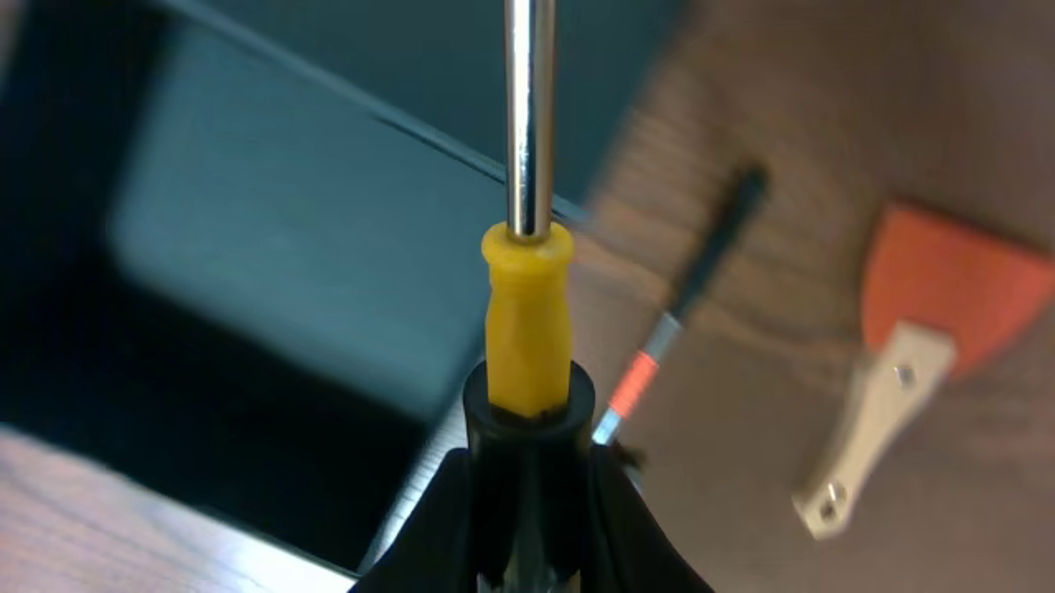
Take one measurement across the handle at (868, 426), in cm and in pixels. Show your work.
Real size ≈ 12.7 cm
Edge pixels: (804, 524), (932, 331)
Size in the image = √((932 - 804)² + (524 - 331)²) = 232 px
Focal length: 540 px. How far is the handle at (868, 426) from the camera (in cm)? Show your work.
Distance from the camera = focal length · real size / size in the image = 540 · 12.7 / 232 = 29.6 cm
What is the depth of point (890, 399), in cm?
28.2
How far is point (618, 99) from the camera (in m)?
0.260
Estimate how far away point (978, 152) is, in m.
0.267
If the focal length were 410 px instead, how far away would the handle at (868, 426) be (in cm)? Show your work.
Distance from the camera = focal length · real size / size in the image = 410 · 12.7 / 232 = 22.4 cm
